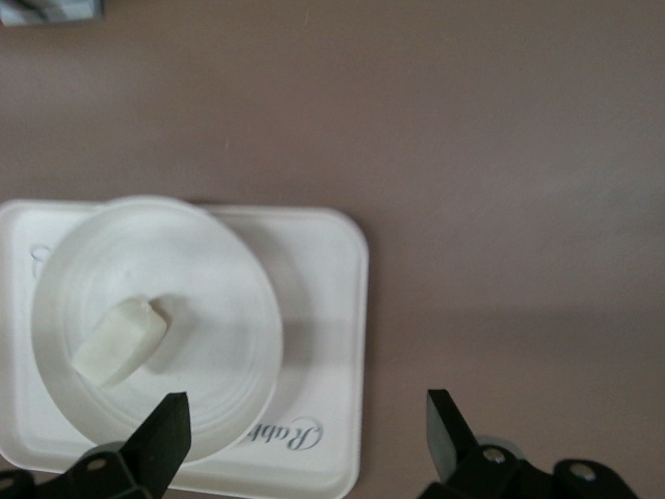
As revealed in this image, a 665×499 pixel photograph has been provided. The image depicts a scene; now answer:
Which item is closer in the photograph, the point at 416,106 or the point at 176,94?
the point at 416,106

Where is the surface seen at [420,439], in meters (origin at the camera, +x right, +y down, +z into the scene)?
(0.063, 0.140, 0.297)

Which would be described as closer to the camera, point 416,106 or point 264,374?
point 416,106

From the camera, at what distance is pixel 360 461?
304mm

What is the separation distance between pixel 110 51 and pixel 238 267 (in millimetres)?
196

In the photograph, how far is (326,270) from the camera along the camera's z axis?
0.962 ft

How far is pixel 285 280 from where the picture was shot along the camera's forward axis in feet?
0.98

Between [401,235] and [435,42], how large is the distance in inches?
5.34

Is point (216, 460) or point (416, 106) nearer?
point (416, 106)

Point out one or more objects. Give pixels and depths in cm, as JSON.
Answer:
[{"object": "plate", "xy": [208, 260], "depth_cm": 30.5}, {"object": "bun", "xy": [120, 341], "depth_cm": 27.5}, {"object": "tray", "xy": [327, 311], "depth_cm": 29.6}]

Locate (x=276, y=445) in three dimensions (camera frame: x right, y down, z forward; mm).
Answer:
(-45, 151, 310)

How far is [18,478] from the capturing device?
0.319 feet

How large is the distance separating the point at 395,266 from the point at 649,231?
0.17 metres

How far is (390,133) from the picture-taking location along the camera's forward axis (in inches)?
11.19

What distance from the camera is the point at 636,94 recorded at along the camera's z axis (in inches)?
10.29

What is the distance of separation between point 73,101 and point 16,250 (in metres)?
0.13

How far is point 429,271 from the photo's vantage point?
0.29 meters

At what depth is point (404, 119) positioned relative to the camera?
0.28 m
